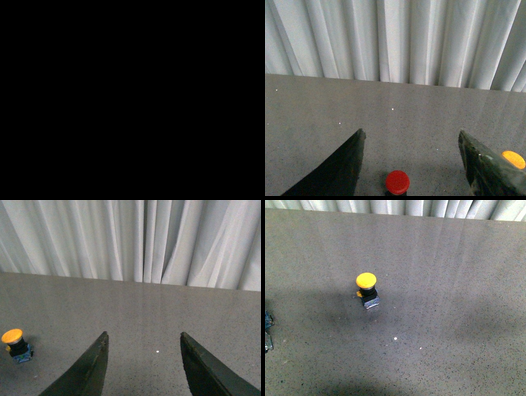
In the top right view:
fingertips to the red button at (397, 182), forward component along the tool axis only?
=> 76 millimeters.
